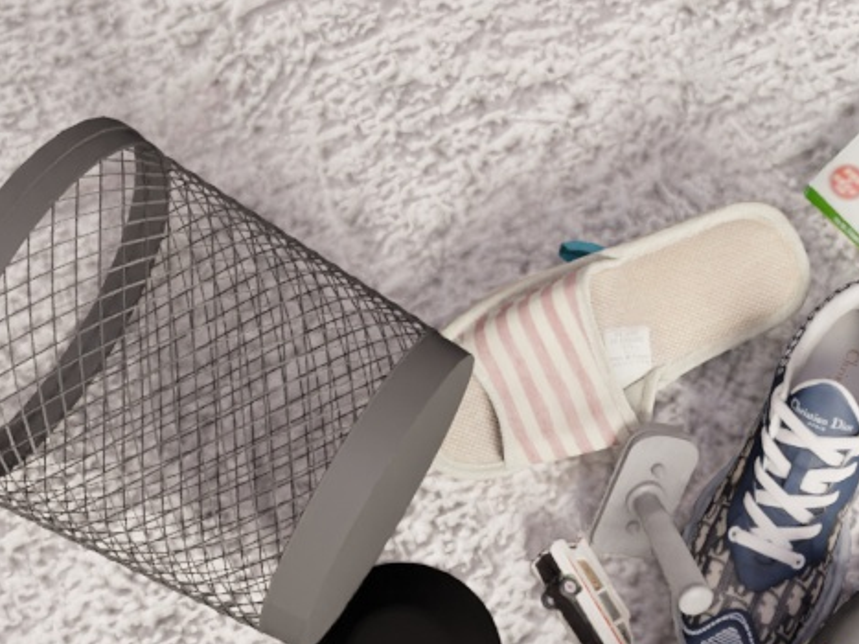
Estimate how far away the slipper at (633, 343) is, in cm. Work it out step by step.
Opposite edges: (457, 409), (808, 283)
Real size across the line of sight ~ 22.3 cm
Size in pixels = sqrt((808 - 457)**2 + (409 - 283)**2) = 373 px
Focal length ~ 1690 px
Depth = focal length * real size / size in pixels = 1690 * 22.3 / 373 = 101.0 cm
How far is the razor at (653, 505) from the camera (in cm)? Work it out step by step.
Opposite edges: (658, 423), (675, 609)
Real size across the line of sight ~ 10.8 cm
Size in pixels = sqrt((675 - 658)**2 + (609 - 423)**2) = 187 px
Depth = focal length * real size / size in pixels = 1690 * 10.8 / 187 = 97.6 cm
